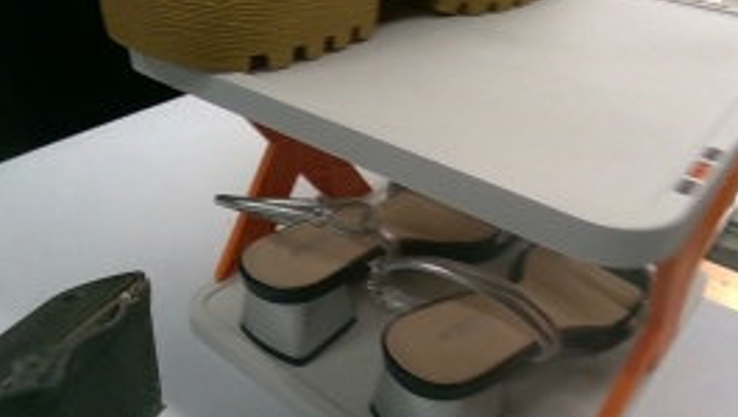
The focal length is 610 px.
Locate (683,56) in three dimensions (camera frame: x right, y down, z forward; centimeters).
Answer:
(13.6, -6.5, 25.9)

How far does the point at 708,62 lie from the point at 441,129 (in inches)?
5.42

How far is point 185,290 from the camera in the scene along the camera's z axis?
38.8cm

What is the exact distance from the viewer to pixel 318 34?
252 millimetres

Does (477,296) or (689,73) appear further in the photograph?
(477,296)

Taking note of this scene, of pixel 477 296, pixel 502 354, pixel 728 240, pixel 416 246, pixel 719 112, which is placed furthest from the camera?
pixel 728 240

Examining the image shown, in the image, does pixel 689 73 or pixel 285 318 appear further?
pixel 285 318

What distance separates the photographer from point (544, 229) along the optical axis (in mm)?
159

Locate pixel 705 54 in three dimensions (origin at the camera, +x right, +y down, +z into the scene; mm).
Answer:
(148, -68, 263)

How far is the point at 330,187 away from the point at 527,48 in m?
0.19

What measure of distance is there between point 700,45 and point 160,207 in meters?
0.37

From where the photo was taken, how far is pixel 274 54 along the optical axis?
0.786 ft

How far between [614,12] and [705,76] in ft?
0.32

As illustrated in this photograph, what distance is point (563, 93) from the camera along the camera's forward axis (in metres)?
0.23

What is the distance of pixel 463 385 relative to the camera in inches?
9.82

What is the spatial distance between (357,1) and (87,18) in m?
1.13

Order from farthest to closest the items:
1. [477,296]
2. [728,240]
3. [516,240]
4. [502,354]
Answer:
1. [728,240]
2. [516,240]
3. [477,296]
4. [502,354]

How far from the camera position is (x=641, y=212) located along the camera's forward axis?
15.4 cm

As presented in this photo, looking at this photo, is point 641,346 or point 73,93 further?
point 73,93

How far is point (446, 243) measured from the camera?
393 millimetres

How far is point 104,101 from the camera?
1305 mm

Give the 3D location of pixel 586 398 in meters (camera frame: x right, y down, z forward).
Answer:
(0.114, 0.100, 0.304)

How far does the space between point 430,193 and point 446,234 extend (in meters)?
0.22
